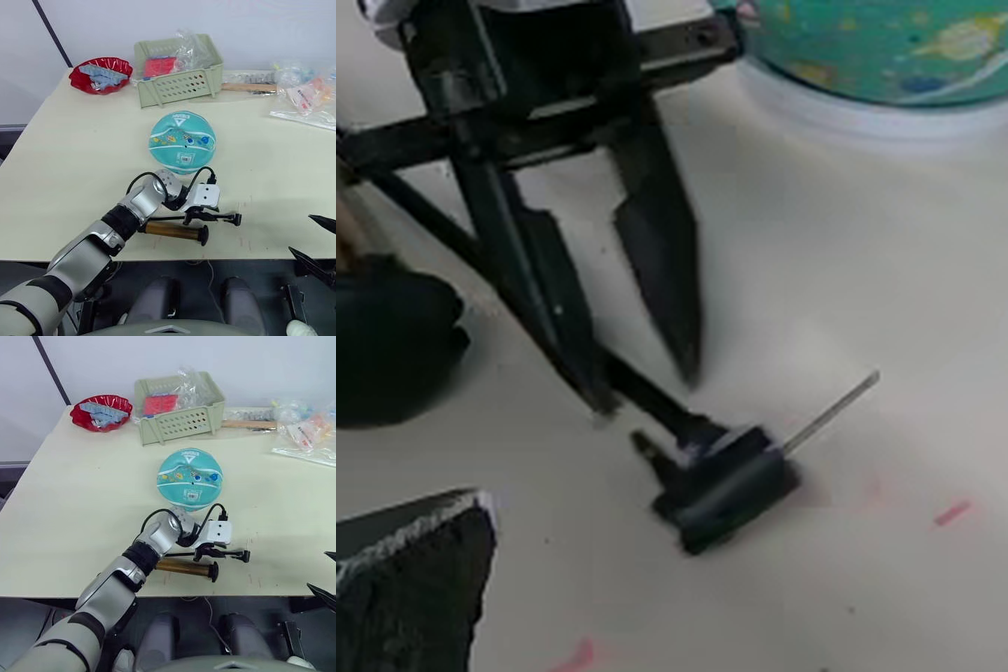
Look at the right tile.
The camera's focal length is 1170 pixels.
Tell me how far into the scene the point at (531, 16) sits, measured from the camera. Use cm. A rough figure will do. Roughly 29 cm
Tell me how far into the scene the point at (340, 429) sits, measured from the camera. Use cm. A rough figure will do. Roughly 30 cm
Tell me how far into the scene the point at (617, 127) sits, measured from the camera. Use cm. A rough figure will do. Roughly 31 cm
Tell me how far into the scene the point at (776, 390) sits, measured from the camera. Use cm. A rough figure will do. Roughly 30 cm
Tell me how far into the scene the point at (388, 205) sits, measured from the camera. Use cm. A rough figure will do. Roughly 37 cm
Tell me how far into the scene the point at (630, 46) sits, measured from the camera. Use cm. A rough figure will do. Roughly 30 cm
